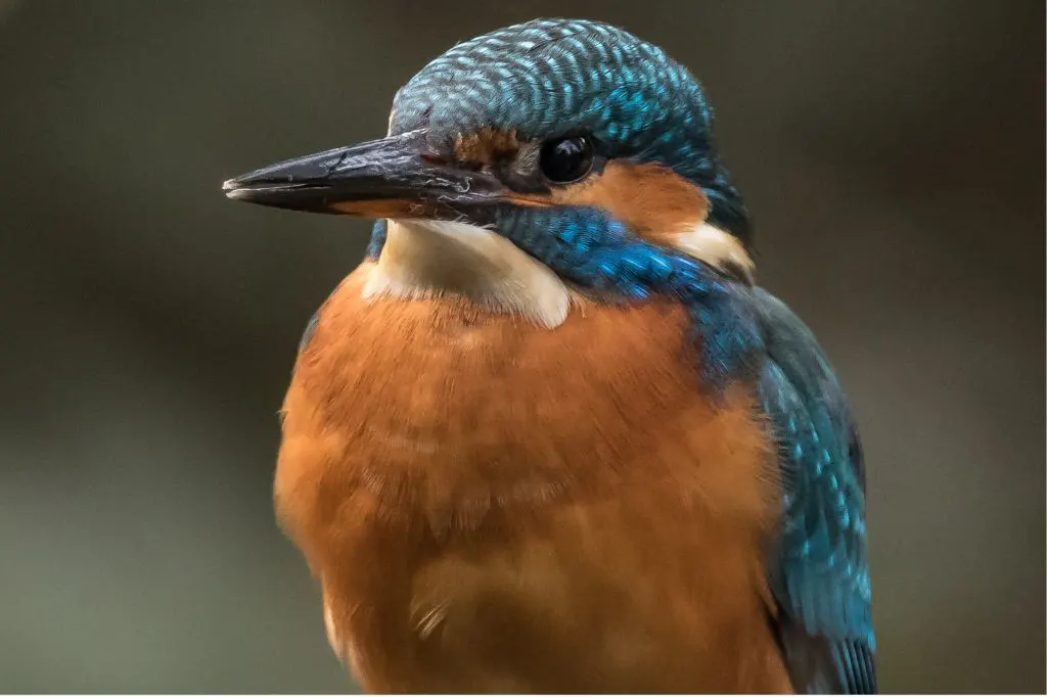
how wide is the kingfisher located at (x=563, y=396), more than 3 cm? Return a boolean.
true
